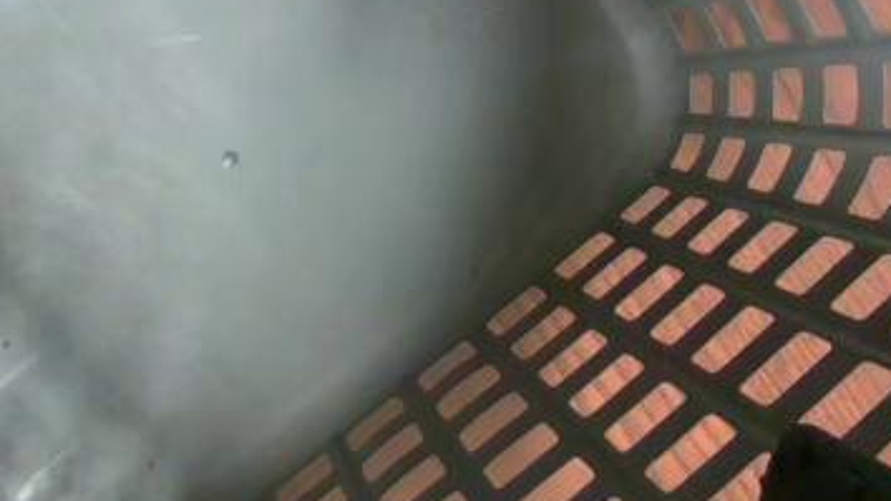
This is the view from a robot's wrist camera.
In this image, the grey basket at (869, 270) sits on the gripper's right.
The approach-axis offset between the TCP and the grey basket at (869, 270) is 140mm.
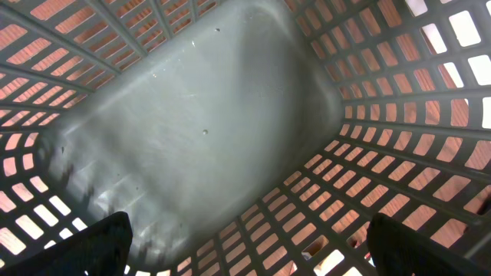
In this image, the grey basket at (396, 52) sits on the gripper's right.
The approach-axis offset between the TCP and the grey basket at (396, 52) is 182mm.
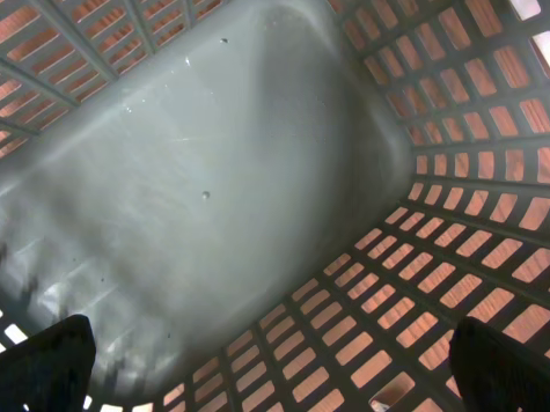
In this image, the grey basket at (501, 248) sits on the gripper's right.
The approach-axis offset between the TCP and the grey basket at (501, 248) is 137mm.
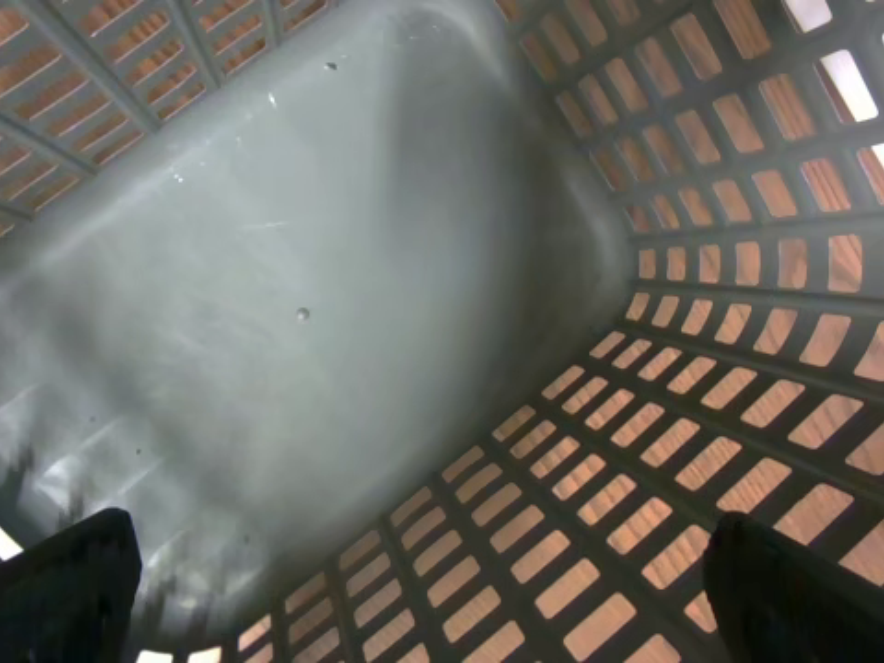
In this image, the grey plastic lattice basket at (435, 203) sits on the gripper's right.
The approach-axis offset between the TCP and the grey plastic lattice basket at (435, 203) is 261mm.
